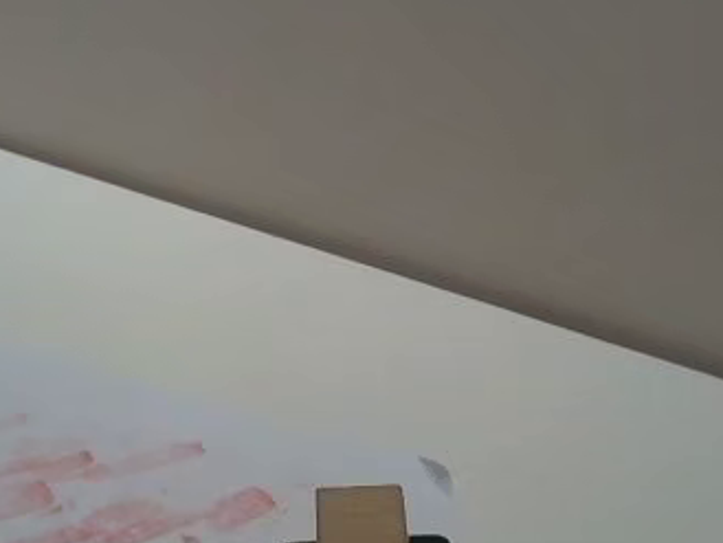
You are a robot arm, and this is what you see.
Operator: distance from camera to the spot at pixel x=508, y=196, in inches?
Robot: approximately 14.2 inches
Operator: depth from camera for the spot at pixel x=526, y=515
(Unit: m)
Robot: approximately 0.284 meters
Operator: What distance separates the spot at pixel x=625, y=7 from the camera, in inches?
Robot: approximately 12.2 inches
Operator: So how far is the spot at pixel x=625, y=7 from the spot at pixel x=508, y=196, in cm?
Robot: approximately 8.6 centimeters
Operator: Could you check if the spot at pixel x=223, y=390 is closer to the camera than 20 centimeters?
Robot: no
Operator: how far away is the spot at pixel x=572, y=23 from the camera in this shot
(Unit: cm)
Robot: approximately 31.7 centimeters
